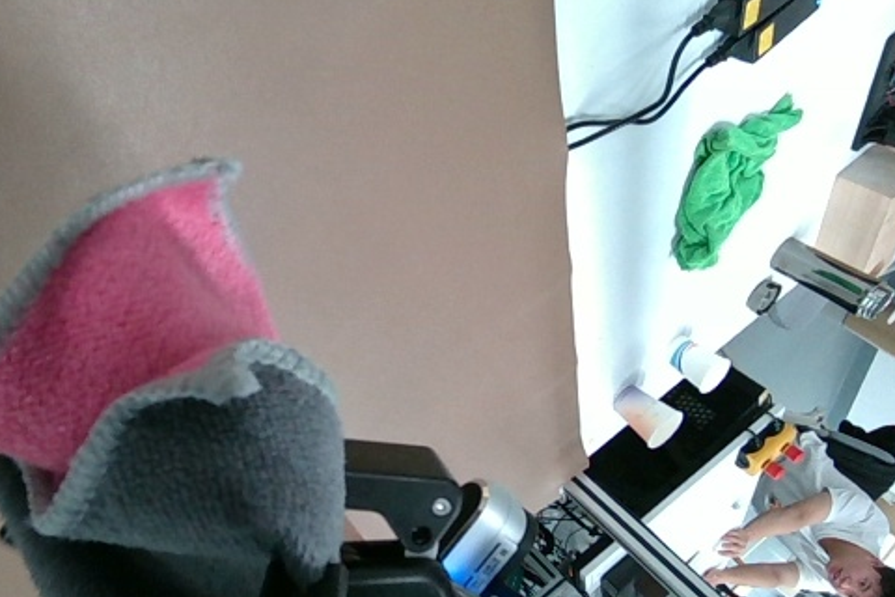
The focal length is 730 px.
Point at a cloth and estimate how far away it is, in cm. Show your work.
Location: (151, 441)
Opposite edges: (47, 243), (260, 574)
Span in pixels = √((260 − 47)² + (574 − 243)²) = 394 px
Real span ≈ 8.1 cm
Depth = focal length × real span / span in pixels = 730 × 8.1 / 394 = 15.0 cm
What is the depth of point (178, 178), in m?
0.159
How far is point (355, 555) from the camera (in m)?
0.233
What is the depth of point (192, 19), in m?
0.448
